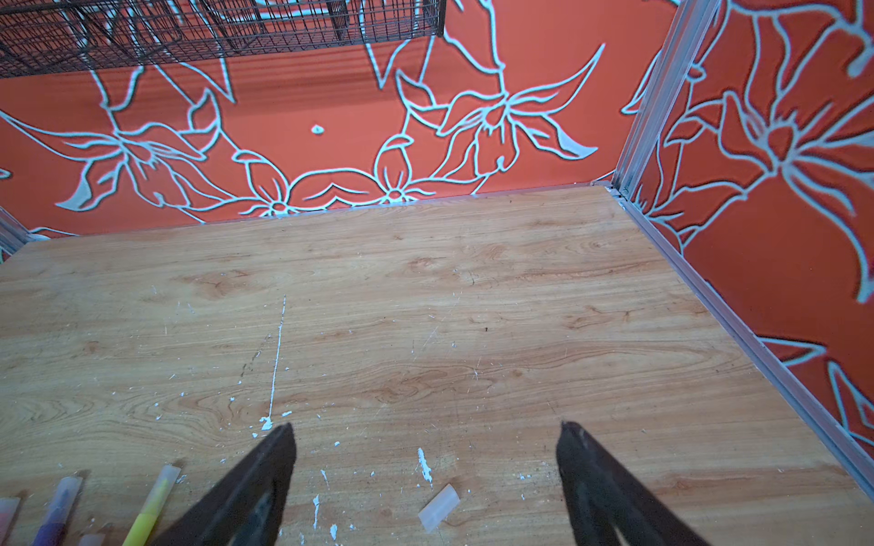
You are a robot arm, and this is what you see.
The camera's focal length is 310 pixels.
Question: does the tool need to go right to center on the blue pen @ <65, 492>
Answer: No

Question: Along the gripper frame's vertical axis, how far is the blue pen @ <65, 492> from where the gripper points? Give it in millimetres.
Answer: Down 226 millimetres

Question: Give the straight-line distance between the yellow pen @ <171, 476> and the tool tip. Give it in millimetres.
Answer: 352 millimetres

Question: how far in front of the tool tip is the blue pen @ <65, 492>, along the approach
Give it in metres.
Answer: 0.108 metres

